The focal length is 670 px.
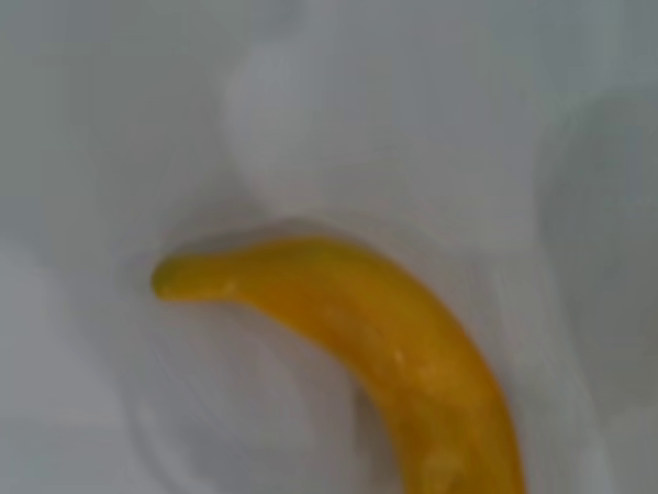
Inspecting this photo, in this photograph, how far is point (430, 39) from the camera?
222 millimetres

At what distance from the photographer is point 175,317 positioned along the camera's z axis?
0.687 ft

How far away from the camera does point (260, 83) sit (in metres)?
0.211

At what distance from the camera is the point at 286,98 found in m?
0.212

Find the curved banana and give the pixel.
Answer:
(387, 336)

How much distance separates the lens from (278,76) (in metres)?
0.212
